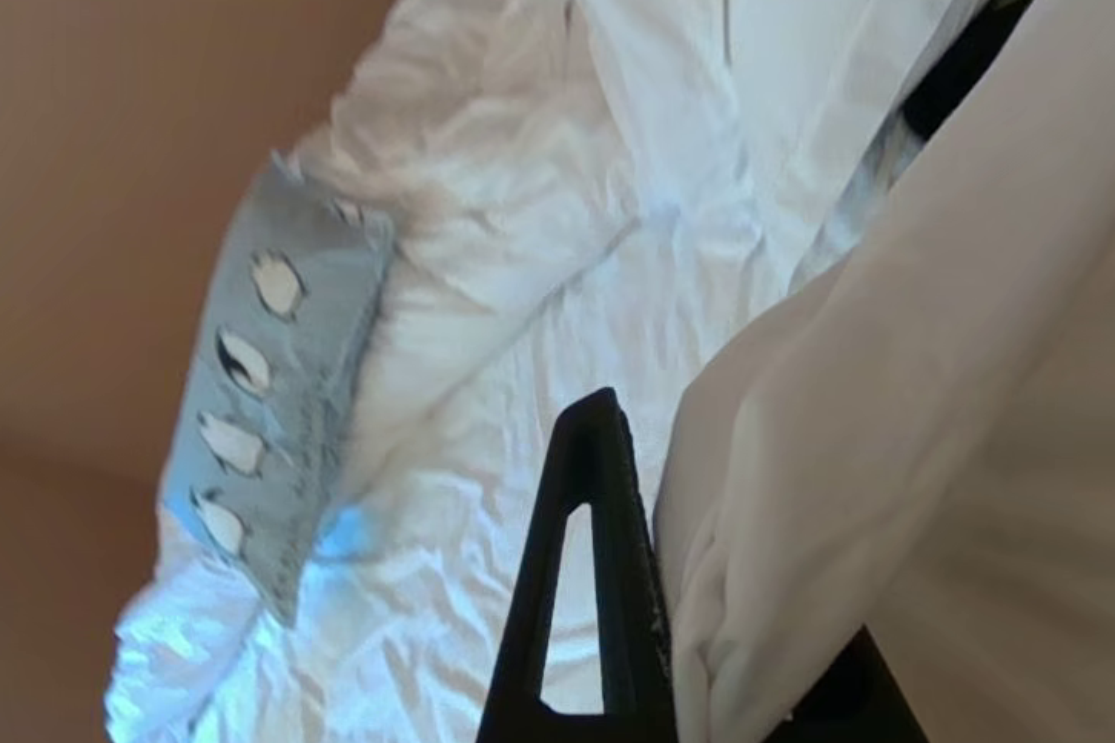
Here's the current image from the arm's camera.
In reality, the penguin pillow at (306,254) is 23 cm wide.
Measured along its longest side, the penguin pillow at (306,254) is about 52 cm.
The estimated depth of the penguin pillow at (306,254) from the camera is 124 cm.
